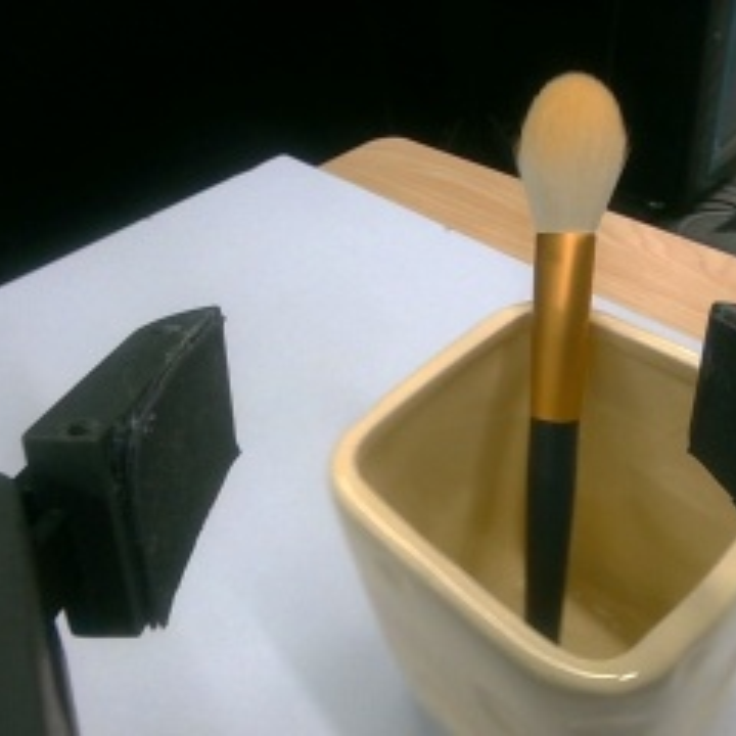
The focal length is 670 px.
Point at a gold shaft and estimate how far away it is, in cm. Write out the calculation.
Location: (562, 249)
Edges: (558, 421), (565, 234)
Span in the image = sqrt((565 - 558)^2 + (421 - 234)^2) = 187 px
Actual span: about 4.6 cm
Distance from the camera = focal length * actual span / span in the image = 670 * 4.6 / 187 = 16.5 cm
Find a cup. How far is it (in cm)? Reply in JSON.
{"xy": [676, 575], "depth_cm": 19.0}
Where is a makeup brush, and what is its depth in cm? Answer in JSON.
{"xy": [571, 207], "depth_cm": 15.8}
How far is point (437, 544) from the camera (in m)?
0.195
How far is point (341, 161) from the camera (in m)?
0.566
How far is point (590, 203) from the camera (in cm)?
15.9
